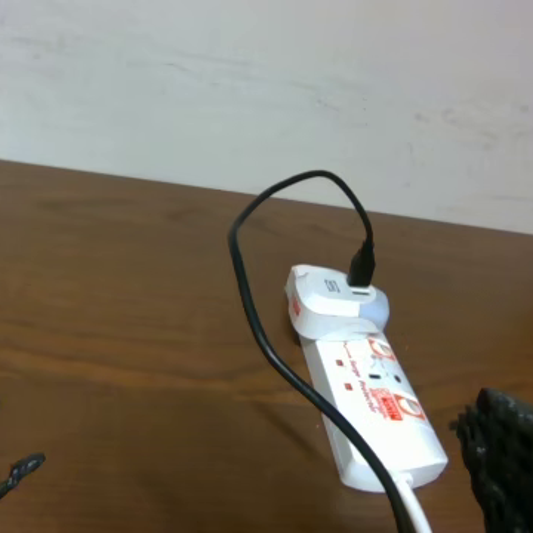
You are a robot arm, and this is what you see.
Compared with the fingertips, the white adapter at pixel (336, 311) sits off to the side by eighty-four millimetres to the right.
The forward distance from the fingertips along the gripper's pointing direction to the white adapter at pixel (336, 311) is two hundred twenty-six millimetres.
